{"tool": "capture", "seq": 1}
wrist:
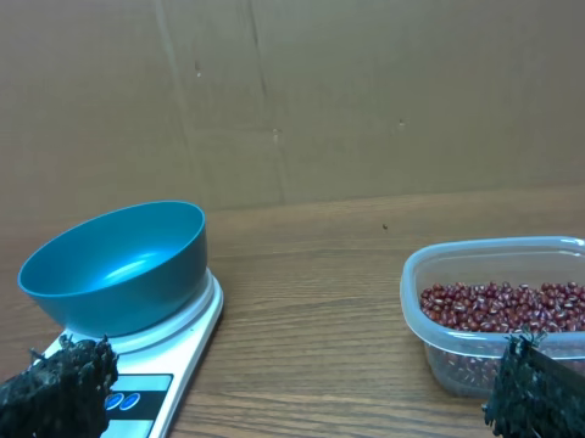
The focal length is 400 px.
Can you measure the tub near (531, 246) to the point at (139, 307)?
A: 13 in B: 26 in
A: 13 in

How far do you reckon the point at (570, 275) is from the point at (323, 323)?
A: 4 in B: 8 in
B: 8 in

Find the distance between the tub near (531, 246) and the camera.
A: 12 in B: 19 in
A: 12 in

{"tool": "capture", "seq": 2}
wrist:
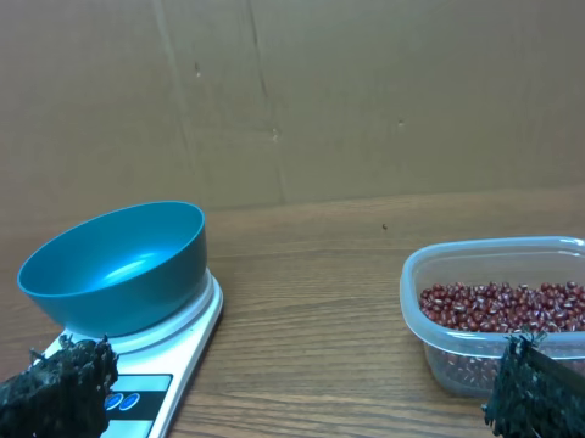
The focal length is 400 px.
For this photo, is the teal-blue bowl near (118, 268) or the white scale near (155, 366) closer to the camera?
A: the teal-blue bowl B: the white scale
B: the white scale

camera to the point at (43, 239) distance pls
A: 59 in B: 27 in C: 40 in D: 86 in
B: 27 in

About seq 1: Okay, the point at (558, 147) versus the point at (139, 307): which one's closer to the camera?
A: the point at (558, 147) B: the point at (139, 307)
B: the point at (139, 307)

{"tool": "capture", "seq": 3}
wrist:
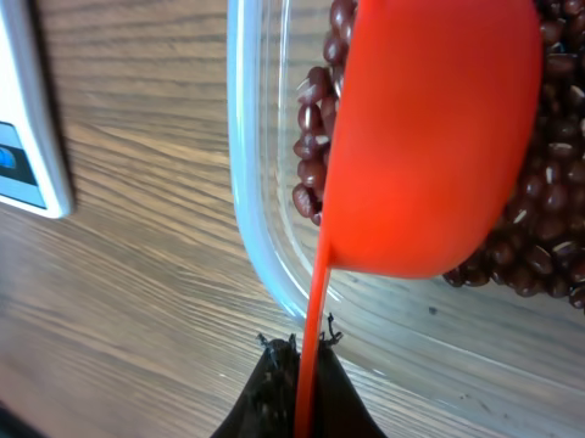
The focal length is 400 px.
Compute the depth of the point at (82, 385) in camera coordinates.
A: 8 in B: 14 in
B: 14 in

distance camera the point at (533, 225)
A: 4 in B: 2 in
A: 4 in

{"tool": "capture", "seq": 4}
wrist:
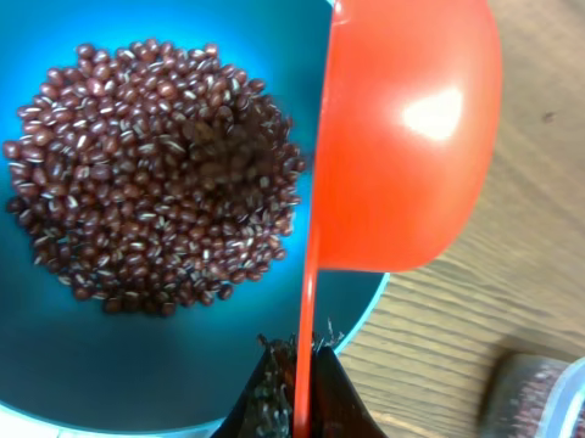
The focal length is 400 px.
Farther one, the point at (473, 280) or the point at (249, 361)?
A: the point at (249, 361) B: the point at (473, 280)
B: the point at (473, 280)

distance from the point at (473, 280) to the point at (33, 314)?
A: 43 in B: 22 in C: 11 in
C: 11 in

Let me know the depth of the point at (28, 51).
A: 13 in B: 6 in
B: 6 in

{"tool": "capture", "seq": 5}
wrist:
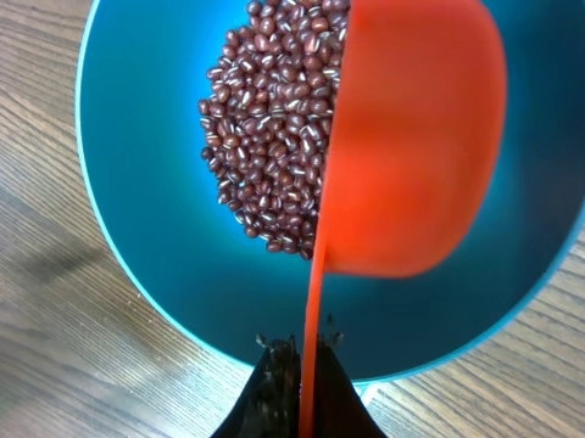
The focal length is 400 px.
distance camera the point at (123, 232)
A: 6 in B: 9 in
A: 6 in

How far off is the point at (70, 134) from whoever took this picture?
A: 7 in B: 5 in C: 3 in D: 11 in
D: 11 in

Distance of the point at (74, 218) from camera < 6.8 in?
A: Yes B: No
B: No

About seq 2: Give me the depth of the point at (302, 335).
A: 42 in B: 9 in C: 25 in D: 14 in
D: 14 in

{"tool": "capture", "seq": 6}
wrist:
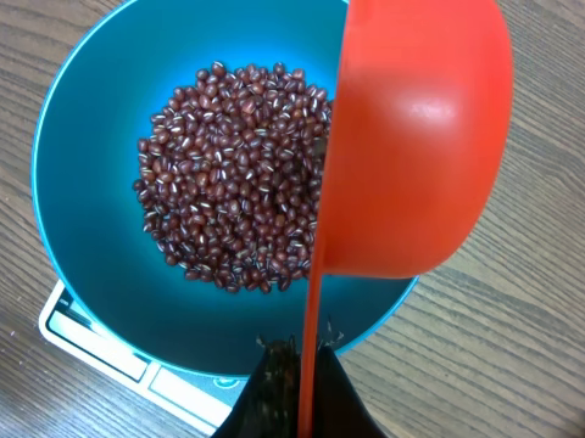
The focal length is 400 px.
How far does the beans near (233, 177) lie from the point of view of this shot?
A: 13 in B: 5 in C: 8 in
C: 8 in

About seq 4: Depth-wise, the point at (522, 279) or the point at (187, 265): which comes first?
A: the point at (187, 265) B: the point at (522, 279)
A: the point at (187, 265)

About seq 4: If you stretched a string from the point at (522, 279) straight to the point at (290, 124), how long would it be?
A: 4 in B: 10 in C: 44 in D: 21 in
B: 10 in

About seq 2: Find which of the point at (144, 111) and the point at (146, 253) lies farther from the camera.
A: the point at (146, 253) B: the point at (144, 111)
B: the point at (144, 111)

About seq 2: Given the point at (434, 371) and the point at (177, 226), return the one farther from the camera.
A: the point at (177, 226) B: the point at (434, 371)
A: the point at (177, 226)

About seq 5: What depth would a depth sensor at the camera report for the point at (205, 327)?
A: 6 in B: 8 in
A: 6 in

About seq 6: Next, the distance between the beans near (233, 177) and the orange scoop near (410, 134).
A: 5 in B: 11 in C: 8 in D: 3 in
A: 5 in

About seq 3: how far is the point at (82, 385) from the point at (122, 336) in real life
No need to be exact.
4 in

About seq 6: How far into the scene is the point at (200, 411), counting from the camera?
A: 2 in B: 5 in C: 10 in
C: 10 in

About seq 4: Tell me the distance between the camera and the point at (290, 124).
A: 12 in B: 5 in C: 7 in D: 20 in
C: 7 in

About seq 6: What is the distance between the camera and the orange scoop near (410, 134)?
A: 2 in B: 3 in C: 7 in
B: 3 in

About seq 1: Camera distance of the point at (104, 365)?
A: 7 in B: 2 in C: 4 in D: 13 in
C: 4 in

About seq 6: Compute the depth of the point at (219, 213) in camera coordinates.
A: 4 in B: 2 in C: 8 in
C: 8 in

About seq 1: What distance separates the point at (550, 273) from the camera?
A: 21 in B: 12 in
B: 12 in

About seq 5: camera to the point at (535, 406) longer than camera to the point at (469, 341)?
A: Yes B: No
A: Yes

